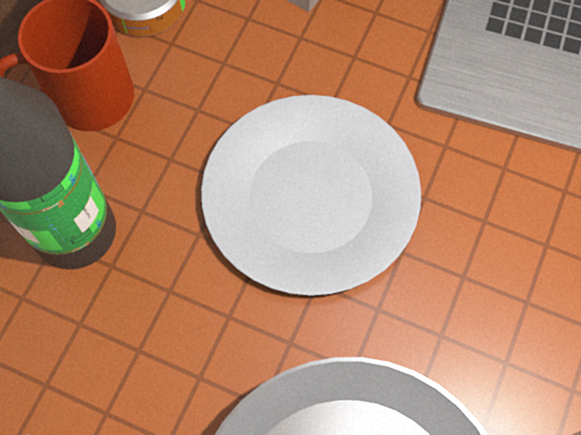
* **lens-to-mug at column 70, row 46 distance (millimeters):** 769
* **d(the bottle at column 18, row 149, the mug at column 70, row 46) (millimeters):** 264
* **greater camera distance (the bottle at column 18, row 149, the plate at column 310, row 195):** plate
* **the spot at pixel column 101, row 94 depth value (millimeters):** 724
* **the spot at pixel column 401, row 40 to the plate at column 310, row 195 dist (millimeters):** 194
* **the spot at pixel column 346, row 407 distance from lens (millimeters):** 668
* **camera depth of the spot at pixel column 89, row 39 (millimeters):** 765
